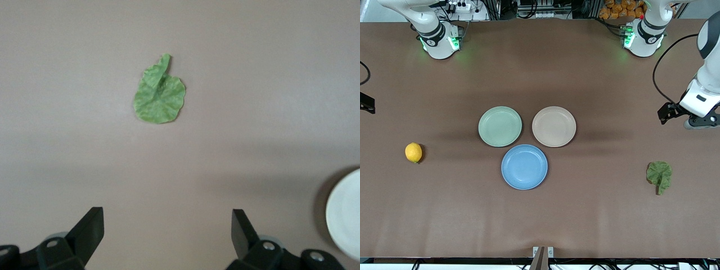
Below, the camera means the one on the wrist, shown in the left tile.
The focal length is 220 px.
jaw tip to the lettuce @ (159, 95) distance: 33.7 cm
